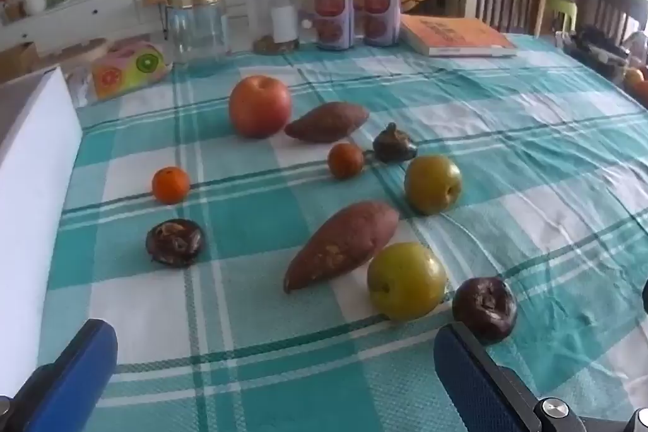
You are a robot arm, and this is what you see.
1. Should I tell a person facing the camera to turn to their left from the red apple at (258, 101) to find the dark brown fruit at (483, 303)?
yes
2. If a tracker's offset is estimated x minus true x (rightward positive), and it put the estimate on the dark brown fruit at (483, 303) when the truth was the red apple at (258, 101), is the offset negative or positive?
positive
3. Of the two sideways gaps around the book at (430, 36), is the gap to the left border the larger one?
yes
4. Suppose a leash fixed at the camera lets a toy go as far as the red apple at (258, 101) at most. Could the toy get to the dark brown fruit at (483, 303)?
yes
